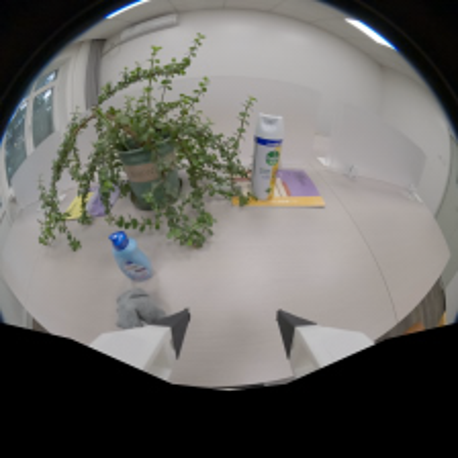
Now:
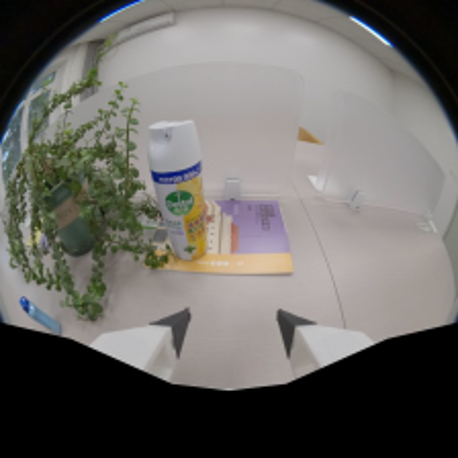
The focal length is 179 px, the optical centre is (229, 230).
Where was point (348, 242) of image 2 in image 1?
[352, 195]
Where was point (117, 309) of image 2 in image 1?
[221, 234]
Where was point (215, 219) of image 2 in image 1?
hidden
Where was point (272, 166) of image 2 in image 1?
[300, 148]
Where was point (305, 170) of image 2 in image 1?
[315, 153]
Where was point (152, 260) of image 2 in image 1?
[240, 200]
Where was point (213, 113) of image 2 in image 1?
[266, 111]
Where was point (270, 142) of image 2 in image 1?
[299, 132]
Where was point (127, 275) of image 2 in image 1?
[221, 212]
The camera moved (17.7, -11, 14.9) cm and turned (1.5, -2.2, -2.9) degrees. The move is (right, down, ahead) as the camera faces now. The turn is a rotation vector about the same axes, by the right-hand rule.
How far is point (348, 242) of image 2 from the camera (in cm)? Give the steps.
Same point in image 1: (352, 195)
Lens distortion: too large to triangulate
Depth ≈ 32.9 cm
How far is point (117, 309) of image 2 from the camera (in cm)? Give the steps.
Same point in image 1: (221, 234)
Lens distortion: too large to triangulate
Depth ≈ 22.3 cm
